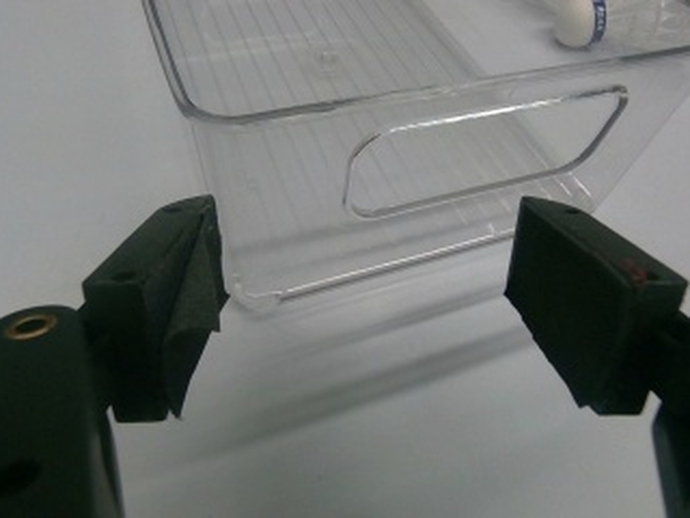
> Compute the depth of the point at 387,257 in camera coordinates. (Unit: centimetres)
17.6 centimetres
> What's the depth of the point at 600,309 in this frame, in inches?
3.2 inches
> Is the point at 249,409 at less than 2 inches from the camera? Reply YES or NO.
NO
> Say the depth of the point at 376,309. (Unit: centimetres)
16.4 centimetres
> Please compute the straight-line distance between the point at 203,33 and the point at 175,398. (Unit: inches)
8.7 inches
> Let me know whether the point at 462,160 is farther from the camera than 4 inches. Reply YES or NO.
YES
